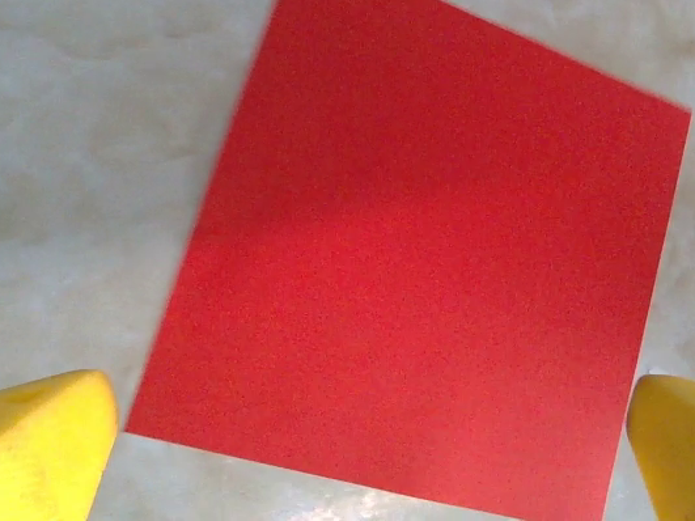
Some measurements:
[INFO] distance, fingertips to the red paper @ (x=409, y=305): 4.3 inches
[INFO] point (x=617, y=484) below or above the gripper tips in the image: below
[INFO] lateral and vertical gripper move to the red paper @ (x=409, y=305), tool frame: right by 0.6 inches, down by 2.0 inches
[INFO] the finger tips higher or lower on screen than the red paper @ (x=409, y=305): lower
